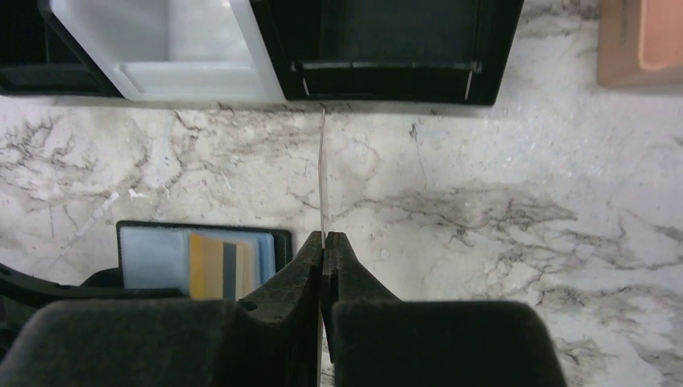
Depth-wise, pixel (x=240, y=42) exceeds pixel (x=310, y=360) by 177 millimetres.
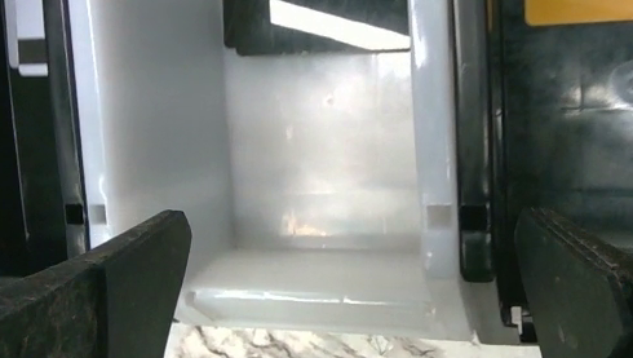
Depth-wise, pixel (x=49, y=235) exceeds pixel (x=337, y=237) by 55 millimetres.
